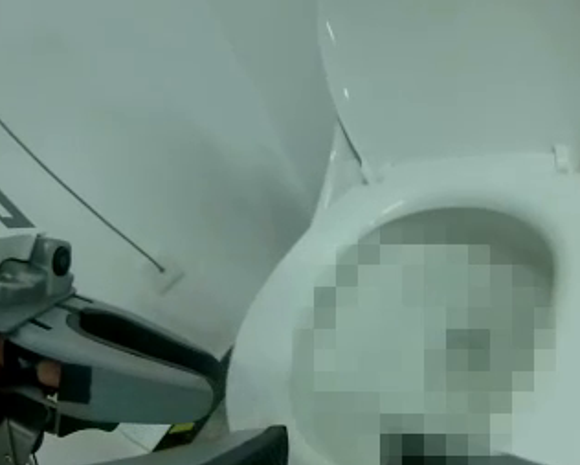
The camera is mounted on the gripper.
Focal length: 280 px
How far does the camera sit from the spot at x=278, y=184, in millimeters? Around 1010 mm.
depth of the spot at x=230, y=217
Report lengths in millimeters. Around 885 mm.
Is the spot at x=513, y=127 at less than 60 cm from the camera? Yes.
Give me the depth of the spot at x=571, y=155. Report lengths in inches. Around 9 in.
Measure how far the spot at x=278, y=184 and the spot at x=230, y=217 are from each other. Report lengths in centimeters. Around 23 cm.
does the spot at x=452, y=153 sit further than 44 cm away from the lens No.
